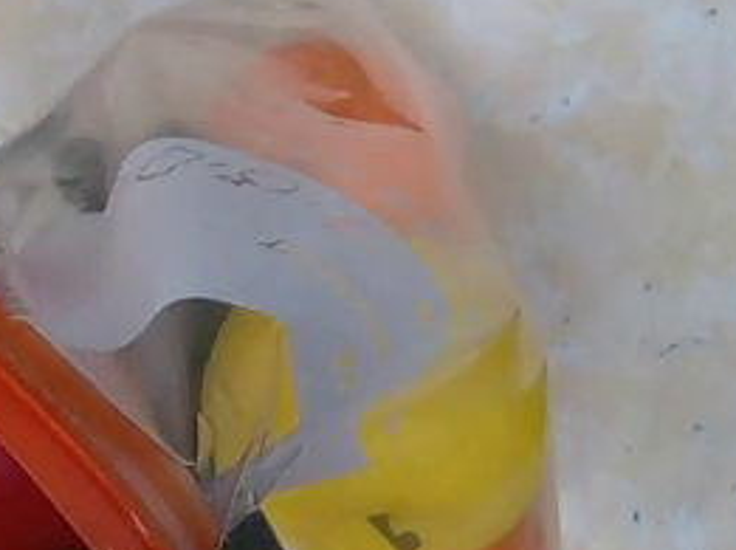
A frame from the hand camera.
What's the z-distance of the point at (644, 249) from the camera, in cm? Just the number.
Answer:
37.4
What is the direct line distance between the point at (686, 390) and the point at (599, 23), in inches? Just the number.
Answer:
4.8
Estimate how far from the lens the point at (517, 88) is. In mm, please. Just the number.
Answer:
372
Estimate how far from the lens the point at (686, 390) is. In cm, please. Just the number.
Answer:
37.5
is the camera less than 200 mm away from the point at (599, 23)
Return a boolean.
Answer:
False
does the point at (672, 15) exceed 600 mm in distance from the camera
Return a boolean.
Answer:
False
